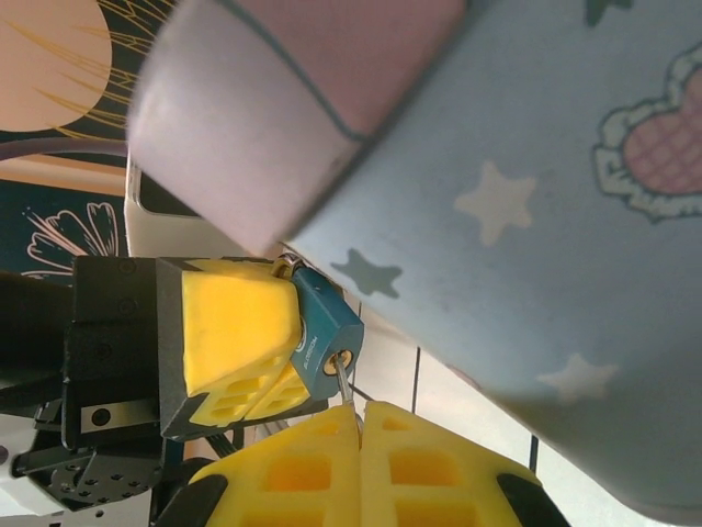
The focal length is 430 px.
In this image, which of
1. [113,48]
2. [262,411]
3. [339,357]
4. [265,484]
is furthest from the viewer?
[113,48]

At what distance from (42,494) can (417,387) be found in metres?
0.233

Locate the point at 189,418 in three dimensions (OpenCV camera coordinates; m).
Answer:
(-0.048, 0.045, 0.129)

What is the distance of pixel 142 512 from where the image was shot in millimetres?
358

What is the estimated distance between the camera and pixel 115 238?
646 millimetres

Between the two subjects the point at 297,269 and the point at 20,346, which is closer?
the point at 297,269

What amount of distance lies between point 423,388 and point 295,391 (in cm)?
15.2

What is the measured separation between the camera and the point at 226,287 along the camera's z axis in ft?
0.376

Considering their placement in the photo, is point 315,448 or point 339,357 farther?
point 339,357

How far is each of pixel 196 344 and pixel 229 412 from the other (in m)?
0.029

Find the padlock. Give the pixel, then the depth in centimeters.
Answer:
[321, 329], 10.3 centimeters

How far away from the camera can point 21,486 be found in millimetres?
248

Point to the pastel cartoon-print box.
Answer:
(527, 165)

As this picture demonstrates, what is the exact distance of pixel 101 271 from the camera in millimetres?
160

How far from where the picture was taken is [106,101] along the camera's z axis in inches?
25.24

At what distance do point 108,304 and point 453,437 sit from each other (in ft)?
0.453

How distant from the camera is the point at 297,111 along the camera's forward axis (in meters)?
0.047

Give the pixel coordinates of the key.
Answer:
[344,387]

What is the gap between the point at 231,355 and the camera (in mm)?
112

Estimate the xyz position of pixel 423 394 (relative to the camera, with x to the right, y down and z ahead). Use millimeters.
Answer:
(45, 78, 267)
